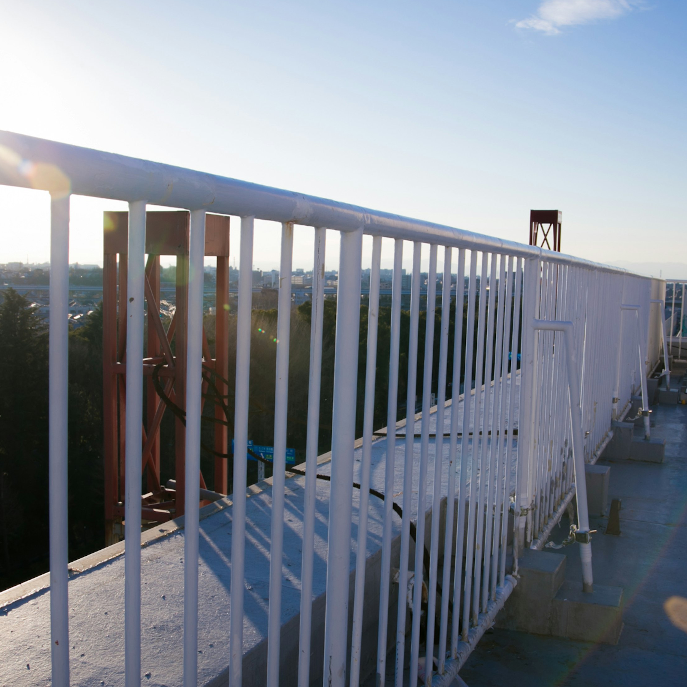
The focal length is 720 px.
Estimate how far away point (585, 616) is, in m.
3.158
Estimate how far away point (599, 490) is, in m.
4.855
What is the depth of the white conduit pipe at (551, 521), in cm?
407.8
